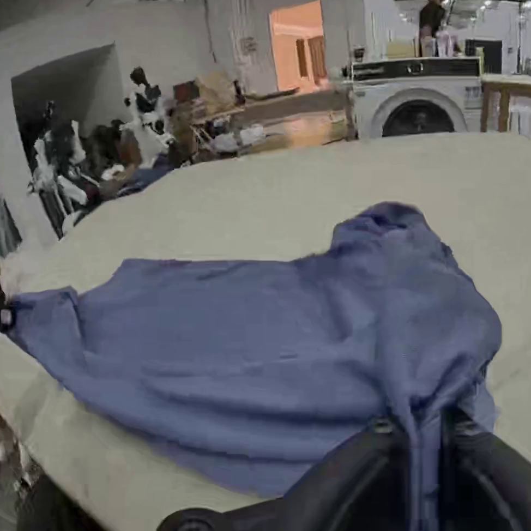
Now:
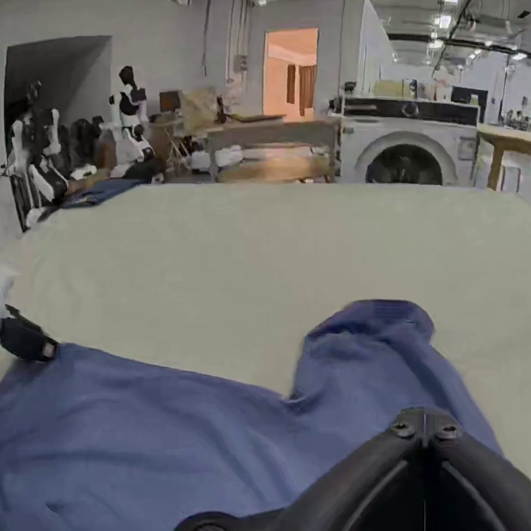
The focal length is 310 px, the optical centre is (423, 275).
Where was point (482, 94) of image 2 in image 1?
[494, 44]
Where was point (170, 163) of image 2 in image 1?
[195, 149]
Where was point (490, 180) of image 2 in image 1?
[500, 126]
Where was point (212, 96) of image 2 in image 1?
[226, 80]
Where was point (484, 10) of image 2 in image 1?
out of view
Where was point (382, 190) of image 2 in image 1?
[392, 141]
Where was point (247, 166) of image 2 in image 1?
[270, 140]
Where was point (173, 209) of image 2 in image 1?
[212, 181]
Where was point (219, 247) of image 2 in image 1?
[259, 199]
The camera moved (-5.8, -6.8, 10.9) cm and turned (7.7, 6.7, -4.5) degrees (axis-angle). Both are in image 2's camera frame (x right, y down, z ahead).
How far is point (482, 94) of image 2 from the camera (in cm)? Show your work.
In image 1: (494, 44)
Lens distortion: too large to triangulate
Depth by eye: about 662.7 cm
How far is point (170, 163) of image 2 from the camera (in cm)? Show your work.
In image 1: (195, 149)
Lens distortion: too large to triangulate
Depth by eye: about 325.8 cm
